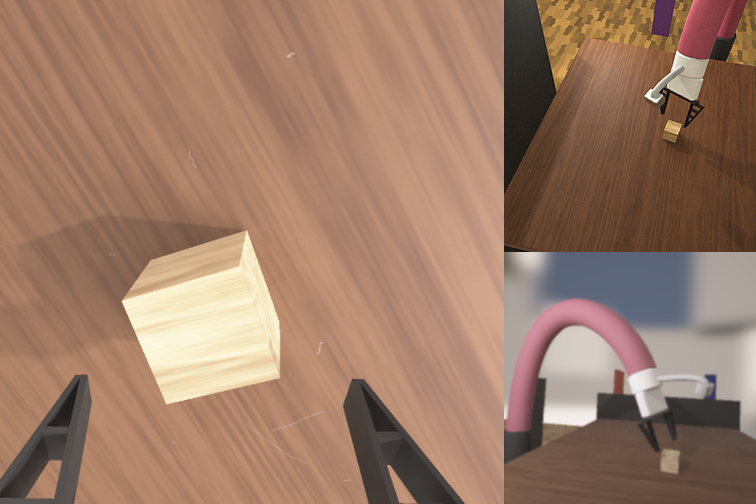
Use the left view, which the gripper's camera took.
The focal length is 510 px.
- I need to know whether the block at (206, 319) is less than 1 centimetre from the hand's fingertips.
- No
